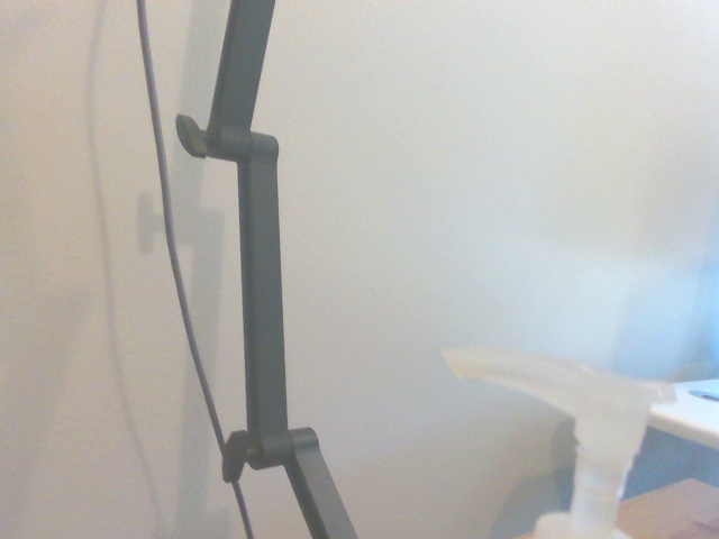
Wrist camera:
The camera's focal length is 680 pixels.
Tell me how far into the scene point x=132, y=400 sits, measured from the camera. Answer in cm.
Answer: 60.5
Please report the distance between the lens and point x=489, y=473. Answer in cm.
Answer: 96.3
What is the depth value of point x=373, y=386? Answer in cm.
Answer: 79.0
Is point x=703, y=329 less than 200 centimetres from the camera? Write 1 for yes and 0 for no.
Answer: 1
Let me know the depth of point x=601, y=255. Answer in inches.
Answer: 40.6
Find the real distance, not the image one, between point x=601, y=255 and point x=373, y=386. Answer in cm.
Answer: 45.5
